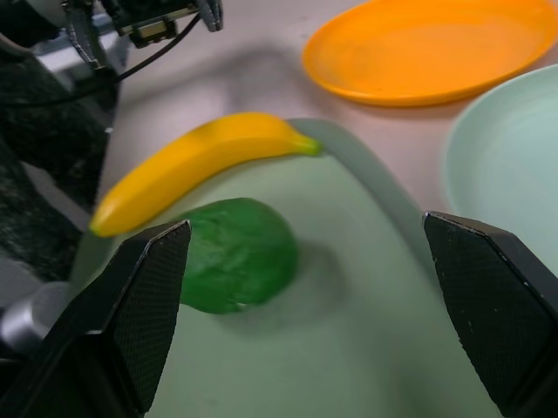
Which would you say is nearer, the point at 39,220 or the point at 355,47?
the point at 355,47

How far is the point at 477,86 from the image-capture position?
22.4 centimetres

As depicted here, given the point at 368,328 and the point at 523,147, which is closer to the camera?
the point at 368,328

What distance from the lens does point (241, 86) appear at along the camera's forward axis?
1.143 feet

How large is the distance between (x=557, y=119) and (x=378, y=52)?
0.166 meters

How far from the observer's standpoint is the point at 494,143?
0.664 ft

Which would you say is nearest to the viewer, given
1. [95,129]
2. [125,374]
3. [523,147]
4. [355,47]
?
[125,374]

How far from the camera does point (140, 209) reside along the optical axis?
0.742ft

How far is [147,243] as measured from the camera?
0.075m

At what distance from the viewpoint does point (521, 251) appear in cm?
6.9

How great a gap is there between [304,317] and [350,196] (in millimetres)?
81

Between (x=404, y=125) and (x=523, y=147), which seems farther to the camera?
(x=404, y=125)

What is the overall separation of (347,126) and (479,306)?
205mm

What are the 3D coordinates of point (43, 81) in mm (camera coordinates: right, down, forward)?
(-415, -229, 609)

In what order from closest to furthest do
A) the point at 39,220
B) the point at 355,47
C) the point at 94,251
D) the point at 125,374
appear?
the point at 125,374, the point at 94,251, the point at 355,47, the point at 39,220

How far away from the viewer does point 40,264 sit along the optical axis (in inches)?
24.38

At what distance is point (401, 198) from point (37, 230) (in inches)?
24.32

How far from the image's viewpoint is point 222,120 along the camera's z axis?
248mm

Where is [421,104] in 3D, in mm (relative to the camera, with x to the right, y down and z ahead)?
(104, -74, 243)

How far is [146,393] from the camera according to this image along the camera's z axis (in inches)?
2.67

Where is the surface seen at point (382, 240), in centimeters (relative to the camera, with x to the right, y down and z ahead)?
(5.8, 1.7, 18.6)

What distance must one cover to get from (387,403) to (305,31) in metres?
0.385

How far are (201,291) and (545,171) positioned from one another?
19.1 cm
